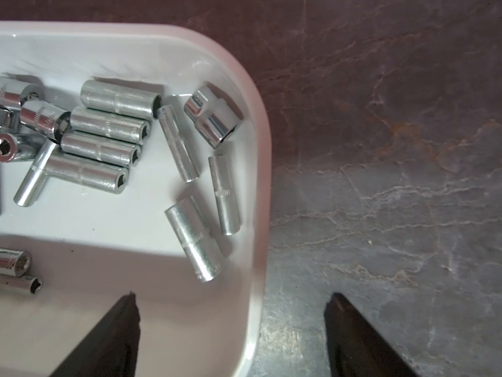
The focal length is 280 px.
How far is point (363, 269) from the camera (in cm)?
17.1
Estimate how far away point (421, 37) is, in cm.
16.7
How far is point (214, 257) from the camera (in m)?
0.178
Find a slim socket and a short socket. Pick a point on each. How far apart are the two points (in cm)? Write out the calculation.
Slim socket: pixel (168, 119), depth ≈ 17.7 cm
Short socket: pixel (10, 93), depth ≈ 18.4 cm
Offset across the image ≈ 10.6 cm
Depth offset = 18.4 − 17.7 = 0.7 cm
Total distance = √(offset across the image² + depth offset²) = √(10.6² + 0.7²) = 10.6 cm
